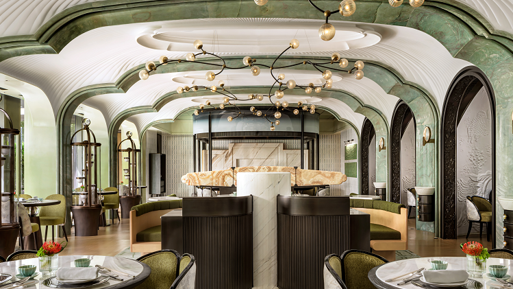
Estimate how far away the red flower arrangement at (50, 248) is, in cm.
272.7
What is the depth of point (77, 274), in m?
2.492
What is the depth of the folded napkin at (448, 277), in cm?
233.6
